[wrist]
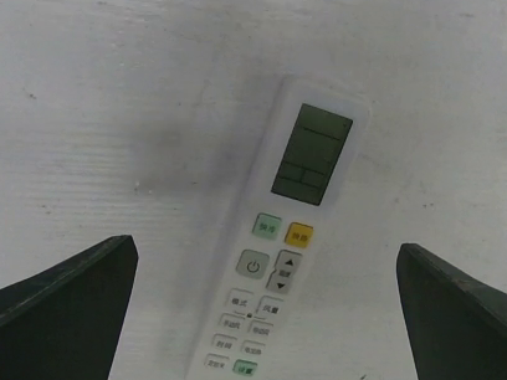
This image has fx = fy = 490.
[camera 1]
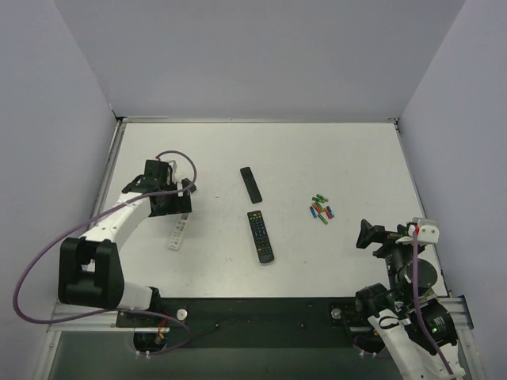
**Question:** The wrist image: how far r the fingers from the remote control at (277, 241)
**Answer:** 0.054 metres

